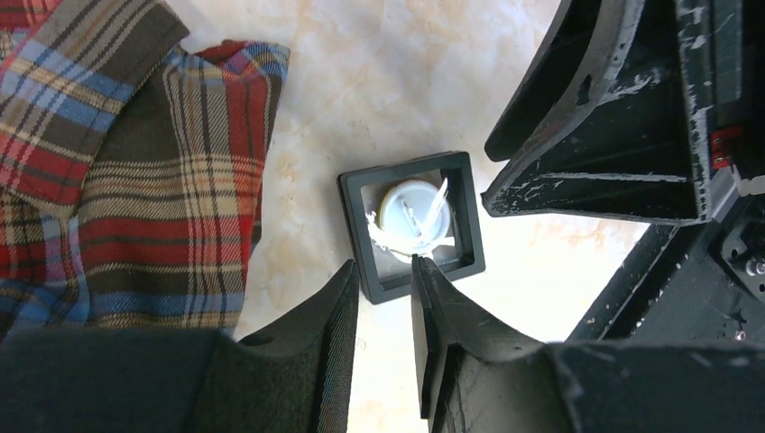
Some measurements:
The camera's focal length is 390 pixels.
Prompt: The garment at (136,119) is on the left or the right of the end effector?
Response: Left.

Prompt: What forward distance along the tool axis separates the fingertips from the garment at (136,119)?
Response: 4.8 cm.

